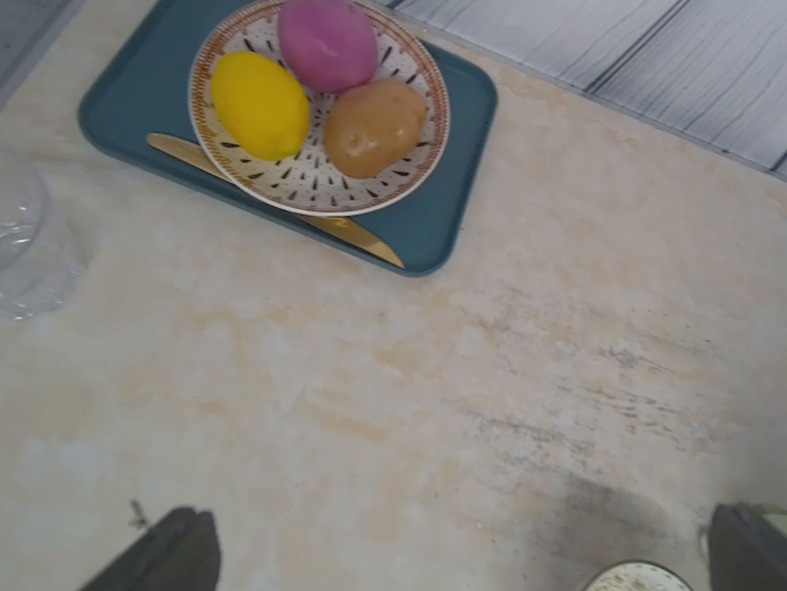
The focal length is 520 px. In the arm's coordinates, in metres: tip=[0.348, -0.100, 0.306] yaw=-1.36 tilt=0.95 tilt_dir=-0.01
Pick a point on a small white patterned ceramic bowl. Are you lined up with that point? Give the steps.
Small white patterned ceramic bowl: at (299, 182)
Spot straight below the gripper: (315, 497)
Gap right in the image ~ -0.033 m
Gap up in the image ~ 0.210 m
Image right, in the arm's axes = (cos(yaw), sin(yaw)) = (cos(-1.36), sin(-1.36)) = (0.209, -0.978)
Image up, in the arm's axes = (-sin(yaw), cos(yaw)) = (0.978, 0.209)
Move = gap right * image right + gap up * image up = -0.033 * (0.209, -0.978) + 0.210 * (0.978, 0.209) = (0.198, 0.076) m
New position = tip + move = (0.348, -0.100) + (0.198, 0.076) = (0.546, -0.024) m
Length of the move = sqrt(0.198**2 + 0.076**2) = 0.212 m
Lined up (within 0.02 m)? 0.212 >= 0.02, so no
